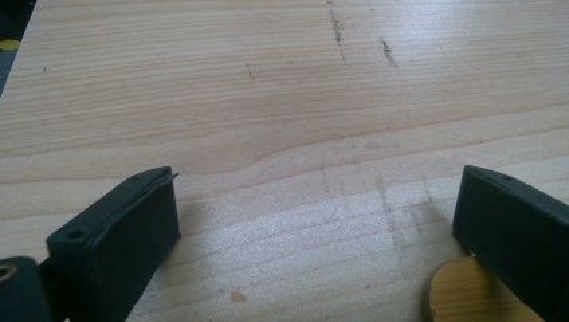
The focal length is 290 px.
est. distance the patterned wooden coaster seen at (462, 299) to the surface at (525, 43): 12.6 cm
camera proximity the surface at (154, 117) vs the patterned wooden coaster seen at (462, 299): the patterned wooden coaster seen at (462, 299)
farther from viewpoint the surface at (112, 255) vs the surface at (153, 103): the surface at (153, 103)
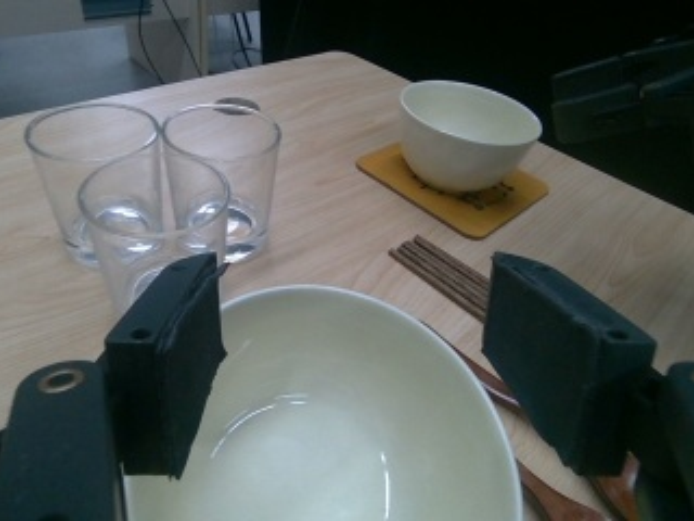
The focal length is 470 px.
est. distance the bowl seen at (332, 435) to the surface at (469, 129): 35.8 cm
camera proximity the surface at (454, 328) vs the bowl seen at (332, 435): the bowl seen at (332, 435)
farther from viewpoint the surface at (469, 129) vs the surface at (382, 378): the surface at (469, 129)
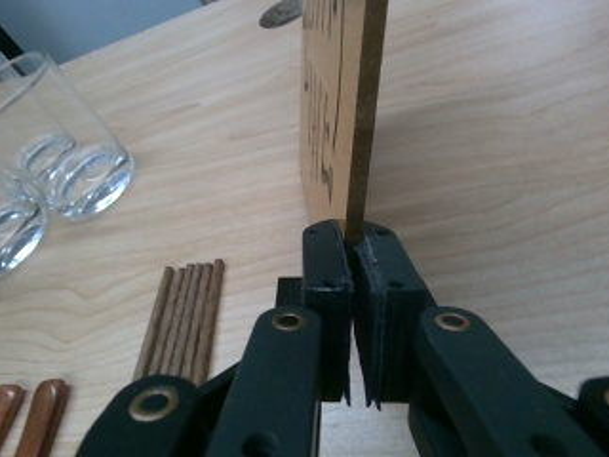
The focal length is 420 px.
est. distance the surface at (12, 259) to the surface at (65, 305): 7.3 cm
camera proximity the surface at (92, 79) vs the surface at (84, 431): the surface at (84, 431)
